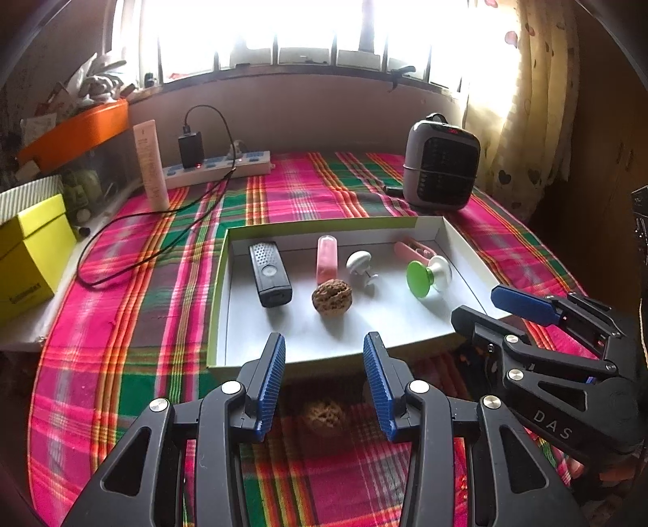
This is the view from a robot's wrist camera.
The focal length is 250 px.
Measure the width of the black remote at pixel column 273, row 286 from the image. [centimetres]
2.5 cm.
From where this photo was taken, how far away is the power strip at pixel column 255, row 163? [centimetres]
39.7 cm.
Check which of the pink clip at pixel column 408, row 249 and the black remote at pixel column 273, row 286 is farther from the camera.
The pink clip.
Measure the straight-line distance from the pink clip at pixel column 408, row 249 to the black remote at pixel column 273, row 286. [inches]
5.5 in.
